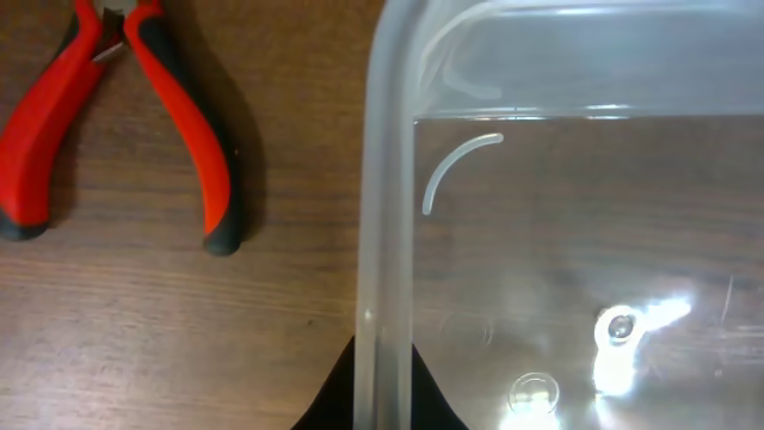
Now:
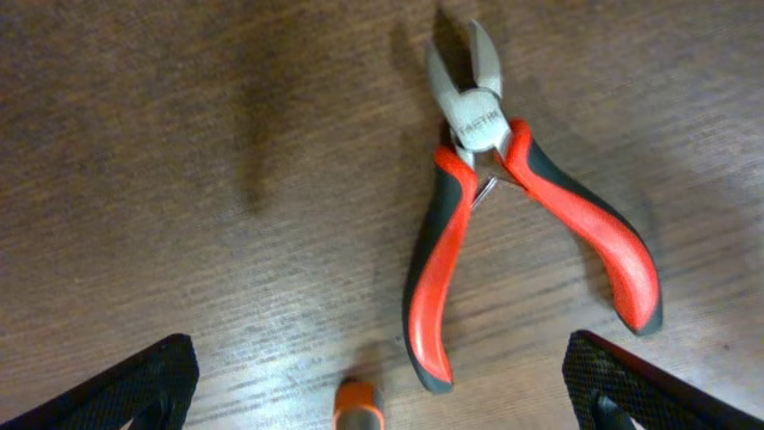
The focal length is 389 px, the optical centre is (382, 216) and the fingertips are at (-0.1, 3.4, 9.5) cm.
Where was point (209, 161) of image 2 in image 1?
out of view
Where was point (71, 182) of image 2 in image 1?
out of view
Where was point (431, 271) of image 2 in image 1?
[29, 98]
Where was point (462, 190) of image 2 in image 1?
[80, 27]
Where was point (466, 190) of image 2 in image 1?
[83, 27]
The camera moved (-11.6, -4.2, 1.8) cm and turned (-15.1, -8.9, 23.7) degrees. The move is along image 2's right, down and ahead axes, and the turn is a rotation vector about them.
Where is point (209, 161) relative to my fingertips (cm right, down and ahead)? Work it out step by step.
Match in image 1: out of view, so can't triangulate
Depth by eye ≈ 11.0 cm
Right of the camera = (x - centre x) × depth / focal length = (209 - 382) × 11.0 / 389 = -4.9 cm
Down from the camera = (y - centre y) × depth / focal length = (161 - 216) × 11.0 / 389 = -1.6 cm
From the fingertips = (right, down, depth) - fingertips = (-4.9, -1.6, 11.0) - (-0.1, 3.4, 9.5) = (-4.8, -5.0, 1.5) cm
Between the fingers? no
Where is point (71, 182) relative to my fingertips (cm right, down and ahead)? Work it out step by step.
Match in image 1: out of view, so can't triangulate
Depth by eye ≈ 11.2 cm
Right of the camera = (x - centre x) × depth / focal length = (71 - 382) × 11.2 / 389 = -9.0 cm
Down from the camera = (y - centre y) × depth / focal length = (182 - 216) × 11.2 / 389 = -1.0 cm
From the fingertips = (right, down, depth) - fingertips = (-9.0, -1.0, 11.2) - (-0.1, 3.4, 9.5) = (-8.9, -4.4, 1.7) cm
Between the fingers? no
